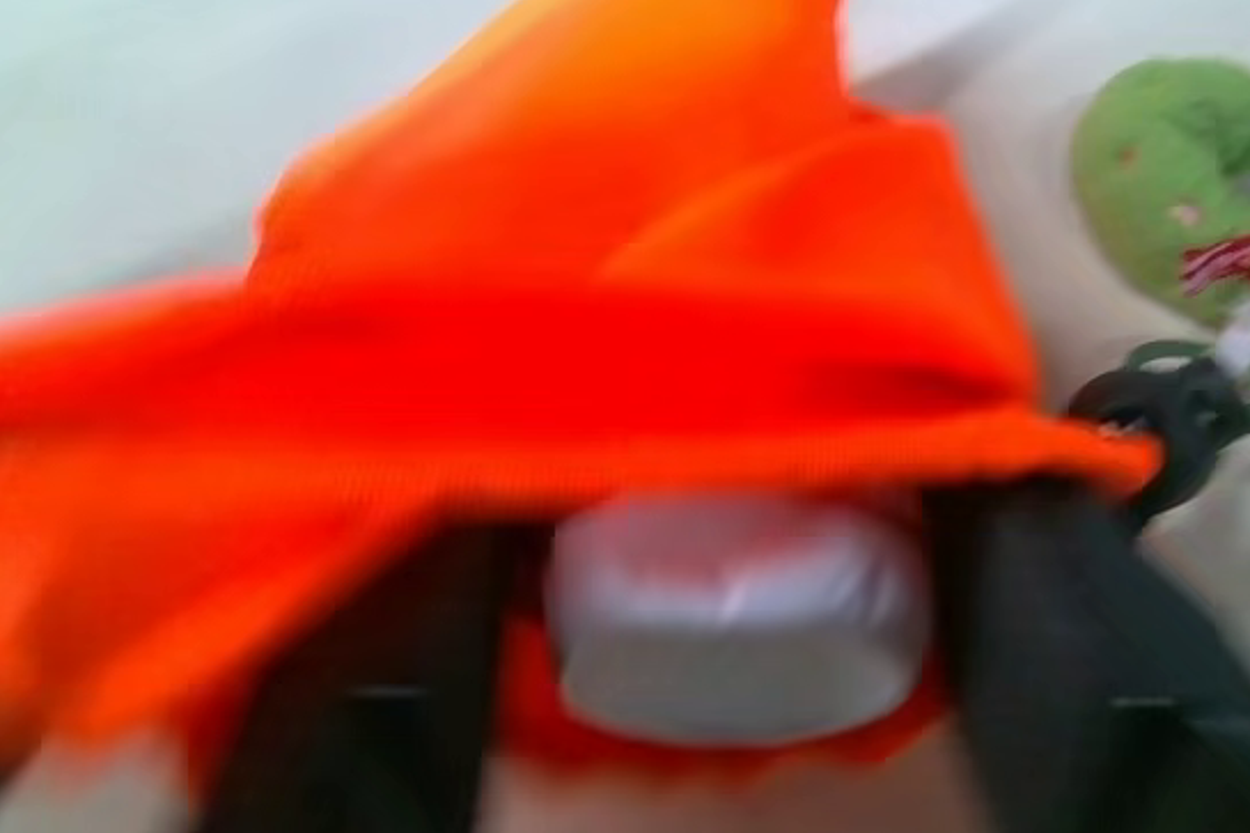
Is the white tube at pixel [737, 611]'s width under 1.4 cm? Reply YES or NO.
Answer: NO
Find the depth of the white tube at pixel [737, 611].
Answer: about 7.1 cm
